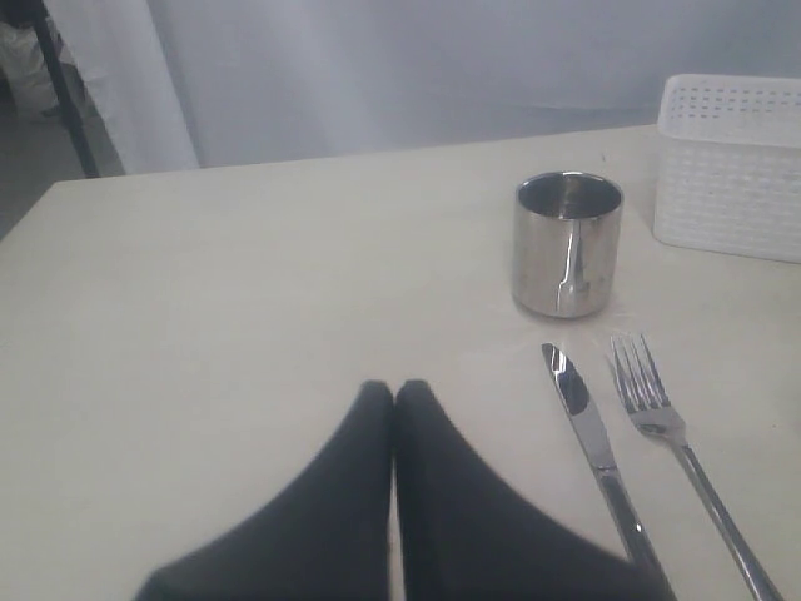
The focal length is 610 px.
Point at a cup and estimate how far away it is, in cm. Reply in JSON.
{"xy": [582, 244], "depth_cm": 38.5}
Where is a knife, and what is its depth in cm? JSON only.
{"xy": [577, 400], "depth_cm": 35.6}
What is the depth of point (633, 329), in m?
0.408
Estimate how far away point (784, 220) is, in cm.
43.5
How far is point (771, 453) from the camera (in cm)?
31.8
